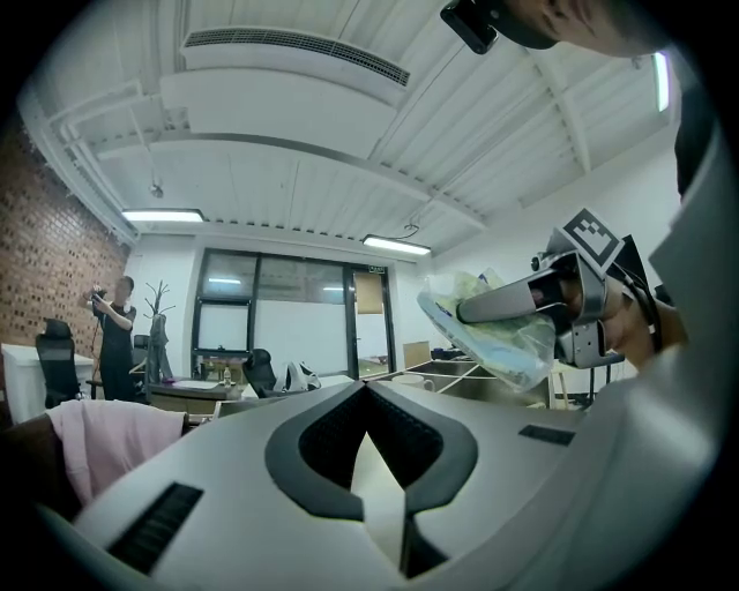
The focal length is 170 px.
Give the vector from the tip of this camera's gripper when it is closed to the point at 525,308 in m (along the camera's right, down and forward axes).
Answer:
(0.129, -0.041, 0.011)

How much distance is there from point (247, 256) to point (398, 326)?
125.45 inches

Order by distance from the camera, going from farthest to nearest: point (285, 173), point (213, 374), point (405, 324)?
point (405, 324) > point (213, 374) > point (285, 173)

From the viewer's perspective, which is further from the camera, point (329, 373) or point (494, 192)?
point (329, 373)

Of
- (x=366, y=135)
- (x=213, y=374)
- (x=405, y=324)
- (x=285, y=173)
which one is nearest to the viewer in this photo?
(x=366, y=135)

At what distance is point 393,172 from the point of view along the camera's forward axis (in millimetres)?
1754

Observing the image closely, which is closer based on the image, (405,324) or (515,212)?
(515,212)

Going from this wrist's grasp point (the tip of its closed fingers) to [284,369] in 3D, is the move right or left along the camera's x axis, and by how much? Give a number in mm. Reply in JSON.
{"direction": "left", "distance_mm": 842}

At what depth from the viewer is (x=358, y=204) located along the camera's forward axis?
7.833 ft

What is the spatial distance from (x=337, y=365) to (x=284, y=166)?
310.0 cm

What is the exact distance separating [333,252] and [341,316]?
125.1cm

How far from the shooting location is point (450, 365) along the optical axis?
649 mm

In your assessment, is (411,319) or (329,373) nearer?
(329,373)

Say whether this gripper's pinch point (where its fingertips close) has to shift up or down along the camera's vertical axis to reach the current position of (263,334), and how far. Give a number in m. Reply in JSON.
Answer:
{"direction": "down", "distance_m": 0.609}

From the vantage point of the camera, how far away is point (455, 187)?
6.763ft

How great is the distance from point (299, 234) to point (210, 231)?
148.8cm

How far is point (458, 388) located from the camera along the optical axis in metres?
0.393

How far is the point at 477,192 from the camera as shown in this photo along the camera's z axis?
2107mm

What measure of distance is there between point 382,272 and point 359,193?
2.030m

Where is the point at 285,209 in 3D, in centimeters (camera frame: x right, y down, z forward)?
(-122.2, -125.2, 228.8)

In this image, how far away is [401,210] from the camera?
255.6cm

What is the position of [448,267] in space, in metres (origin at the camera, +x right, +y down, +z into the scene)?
(1.672, -0.563, 3.435)

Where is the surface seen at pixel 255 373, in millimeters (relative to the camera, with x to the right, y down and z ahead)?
(-1087, 767, 1426)

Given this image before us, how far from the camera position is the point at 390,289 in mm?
3821

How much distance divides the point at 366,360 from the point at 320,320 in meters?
1.173

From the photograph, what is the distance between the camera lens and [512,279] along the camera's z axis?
228.4cm

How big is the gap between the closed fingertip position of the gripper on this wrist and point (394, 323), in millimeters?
3627
